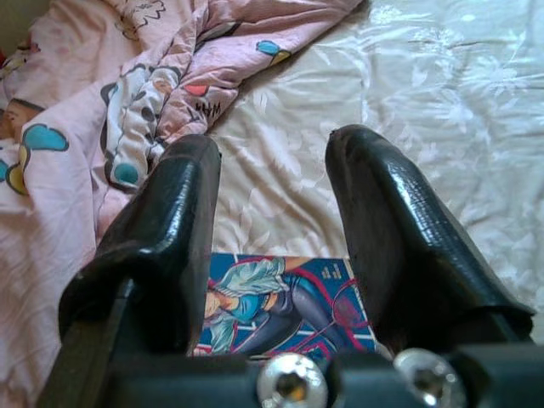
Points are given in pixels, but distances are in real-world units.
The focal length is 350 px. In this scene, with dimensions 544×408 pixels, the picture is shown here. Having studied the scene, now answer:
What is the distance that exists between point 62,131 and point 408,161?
42.2cm

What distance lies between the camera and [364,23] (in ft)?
2.041

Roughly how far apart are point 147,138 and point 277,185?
0.174 meters

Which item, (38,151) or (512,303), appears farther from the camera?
(38,151)

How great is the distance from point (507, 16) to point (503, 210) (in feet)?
1.421

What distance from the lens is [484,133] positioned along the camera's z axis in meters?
0.459

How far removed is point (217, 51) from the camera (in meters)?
0.530

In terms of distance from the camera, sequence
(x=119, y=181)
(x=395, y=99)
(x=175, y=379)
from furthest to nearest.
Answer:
1. (x=395, y=99)
2. (x=119, y=181)
3. (x=175, y=379)

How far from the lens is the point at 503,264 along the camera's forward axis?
357 mm

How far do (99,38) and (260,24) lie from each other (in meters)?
0.295

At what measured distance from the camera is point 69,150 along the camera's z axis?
0.378 m

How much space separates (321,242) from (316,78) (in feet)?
0.958

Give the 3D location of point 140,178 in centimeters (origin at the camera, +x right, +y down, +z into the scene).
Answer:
(-15.8, -2.6, 40.8)

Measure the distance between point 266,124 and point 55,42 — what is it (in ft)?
1.436

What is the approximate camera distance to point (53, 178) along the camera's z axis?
0.350 m

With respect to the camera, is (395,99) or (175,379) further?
(395,99)

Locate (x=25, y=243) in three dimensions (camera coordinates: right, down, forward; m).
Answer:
(-0.234, 0.041, 0.318)

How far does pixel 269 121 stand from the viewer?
1.619ft

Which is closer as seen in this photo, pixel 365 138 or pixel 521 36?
pixel 365 138

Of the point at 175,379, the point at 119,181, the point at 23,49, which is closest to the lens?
the point at 175,379

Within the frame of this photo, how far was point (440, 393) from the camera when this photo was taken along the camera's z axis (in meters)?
0.053

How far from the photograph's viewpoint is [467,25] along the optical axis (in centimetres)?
60.0

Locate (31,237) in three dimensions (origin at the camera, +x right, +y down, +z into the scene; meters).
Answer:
(-0.227, 0.035, 0.318)
